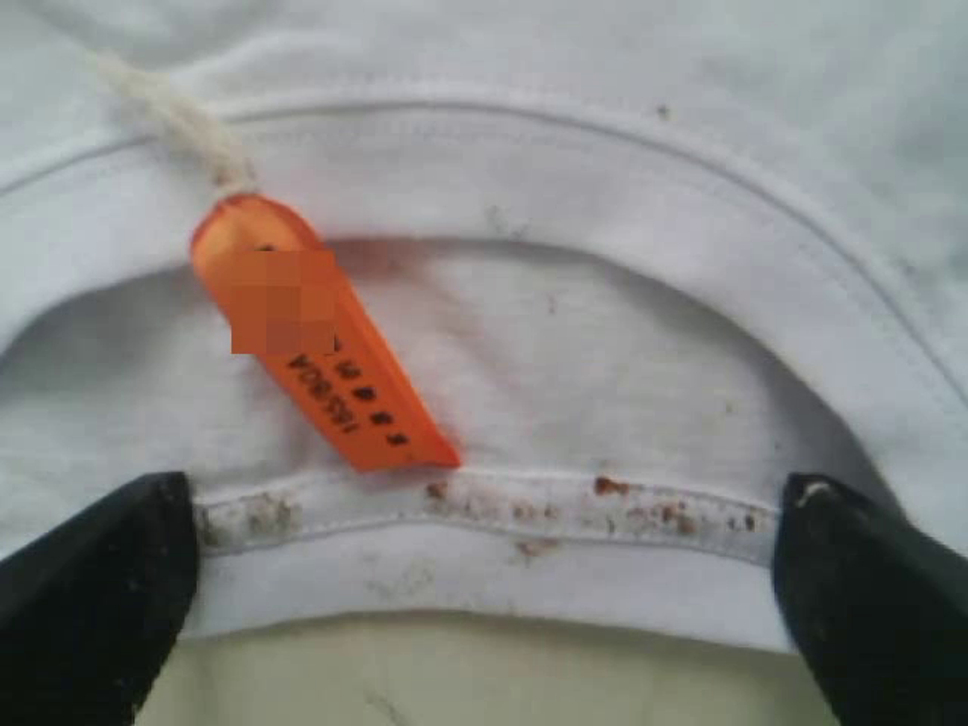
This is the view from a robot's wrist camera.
(1) How far is the collar at (499, 515) from my fingertips? Use millimetres.
Solution: 4 millimetres
(2) Determine whether the orange neck tag at (324, 341) is within 20 millimetres of the end-effector fingertips.
Solution: nope
